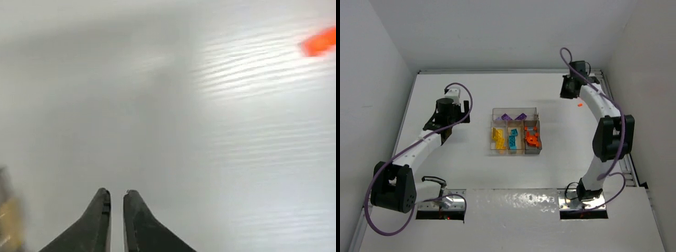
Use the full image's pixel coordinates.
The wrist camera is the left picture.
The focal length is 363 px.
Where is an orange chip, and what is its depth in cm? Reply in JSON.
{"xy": [323, 39], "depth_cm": 24.7}
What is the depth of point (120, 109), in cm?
27.8
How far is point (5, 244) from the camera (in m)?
0.273
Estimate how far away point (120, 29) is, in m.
0.265
